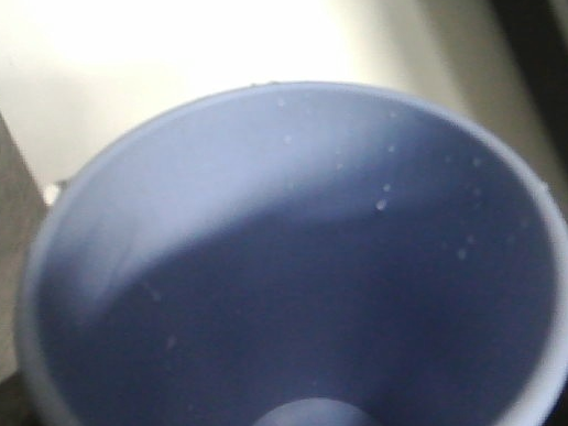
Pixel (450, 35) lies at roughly 0.27 m from the camera.
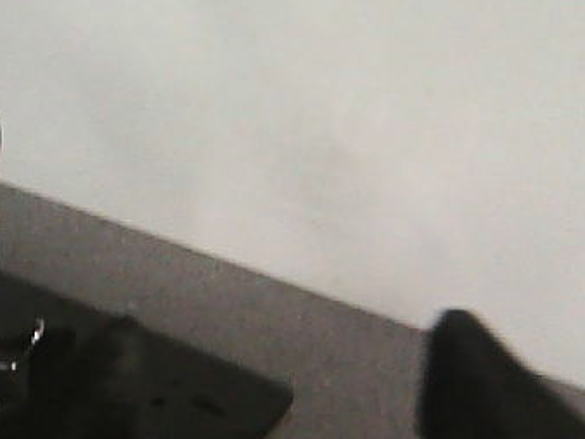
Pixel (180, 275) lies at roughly 0.57 m from the camera.
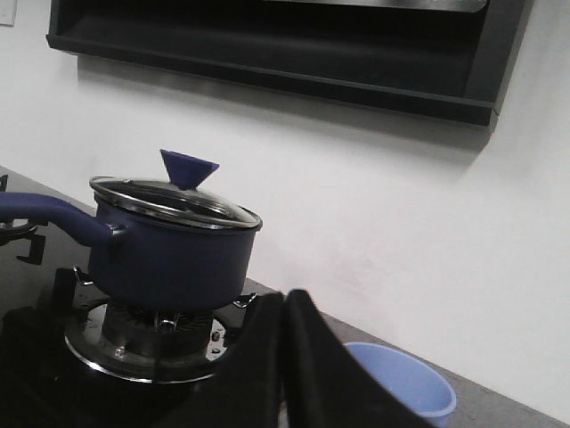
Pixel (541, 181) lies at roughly 0.52 m from the camera.
